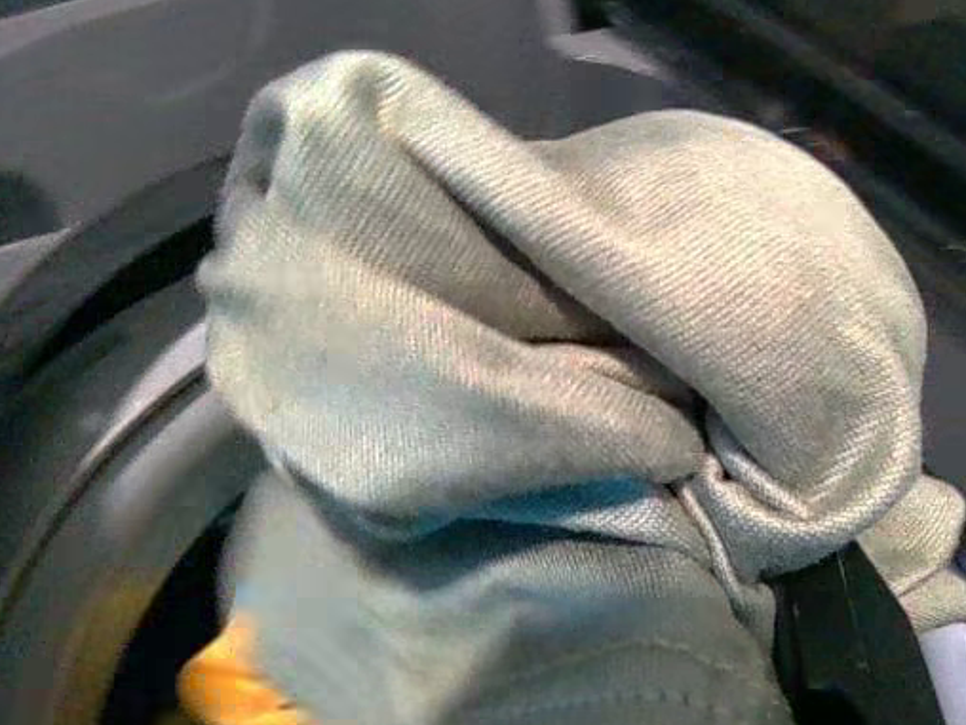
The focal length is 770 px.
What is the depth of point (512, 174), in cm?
6.9
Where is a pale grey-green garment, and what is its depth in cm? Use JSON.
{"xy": [586, 383], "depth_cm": 7.2}
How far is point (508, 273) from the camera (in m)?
0.074
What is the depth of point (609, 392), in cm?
7.2
